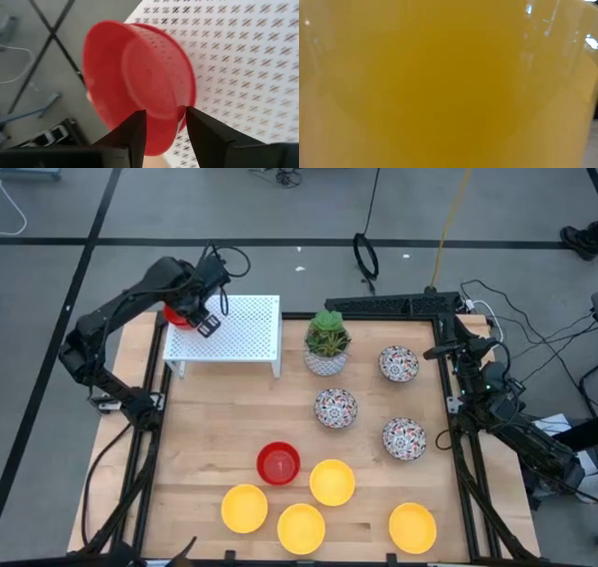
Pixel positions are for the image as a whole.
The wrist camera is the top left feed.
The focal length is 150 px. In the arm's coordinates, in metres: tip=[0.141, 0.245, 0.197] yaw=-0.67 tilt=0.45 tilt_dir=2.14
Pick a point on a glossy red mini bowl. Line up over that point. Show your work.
Glossy red mini bowl: pixel (135, 83)
Going straight down, the gripper lands at: (185, 90)
Error right in the picture: about -0.052 m
Error up in the picture: about 0.008 m
Picture right, in the arm's axes = (cos(yaw), sin(yaw)) = (cos(-0.67), sin(-0.67)) = (0.784, -0.621)
Picture up, in the arm's axes = (-sin(yaw), cos(yaw)) = (0.621, 0.784)
Move = error right * picture right + error up * picture up = -0.052 * (0.784, -0.621) + 0.008 * (0.621, 0.784) = (-0.036, 0.039) m
New position = tip + move = (0.141, 0.245) + (-0.036, 0.039) = (0.105, 0.284) m
Distance to move = sqrt((-0.036)^2 + 0.039^2) = 0.053 m
Lined up to begin with (within 0.02 m)? 0.053 >= 0.02, so no
